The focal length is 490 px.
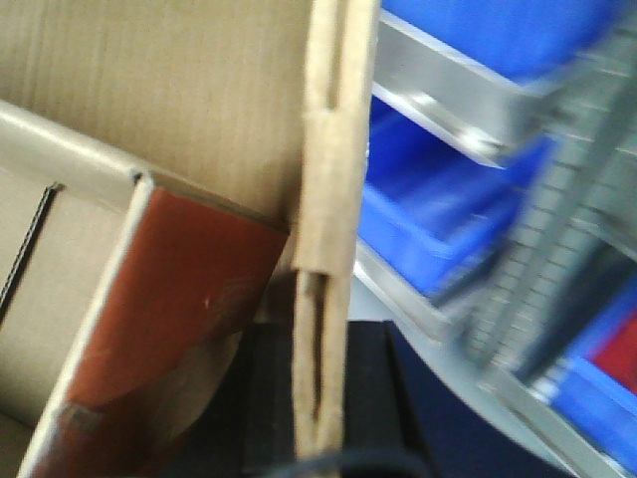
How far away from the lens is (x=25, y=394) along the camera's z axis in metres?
0.256

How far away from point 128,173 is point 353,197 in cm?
5.7

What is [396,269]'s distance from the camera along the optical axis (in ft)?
3.069

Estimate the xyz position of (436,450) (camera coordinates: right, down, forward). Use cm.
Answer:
(1.6, 3.1, 6.7)

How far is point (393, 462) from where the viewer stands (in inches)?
2.73

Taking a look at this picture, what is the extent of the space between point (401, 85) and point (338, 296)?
59.4cm

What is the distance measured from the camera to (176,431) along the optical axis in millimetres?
129

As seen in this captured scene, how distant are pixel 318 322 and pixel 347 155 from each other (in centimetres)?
2.7

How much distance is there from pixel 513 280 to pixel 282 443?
850 mm

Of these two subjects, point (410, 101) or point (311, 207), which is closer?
point (311, 207)

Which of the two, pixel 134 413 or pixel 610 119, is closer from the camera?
pixel 134 413

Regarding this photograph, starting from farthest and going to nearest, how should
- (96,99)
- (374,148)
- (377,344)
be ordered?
(374,148)
(96,99)
(377,344)

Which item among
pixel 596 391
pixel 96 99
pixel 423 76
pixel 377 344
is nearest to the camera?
pixel 377 344

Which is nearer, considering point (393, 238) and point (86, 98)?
point (86, 98)

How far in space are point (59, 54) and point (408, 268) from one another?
721 mm

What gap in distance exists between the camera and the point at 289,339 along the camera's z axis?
0.096 metres

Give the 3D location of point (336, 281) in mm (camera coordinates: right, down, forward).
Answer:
(3, 9, 77)

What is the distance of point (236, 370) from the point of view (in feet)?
0.305

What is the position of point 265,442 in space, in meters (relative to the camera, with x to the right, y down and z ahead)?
(-0.008, 0.033, 0.074)

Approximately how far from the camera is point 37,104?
0.926 feet

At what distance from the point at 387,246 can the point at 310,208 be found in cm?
86.6

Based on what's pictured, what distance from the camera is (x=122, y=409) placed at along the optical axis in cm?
10.7

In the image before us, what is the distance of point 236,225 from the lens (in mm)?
116
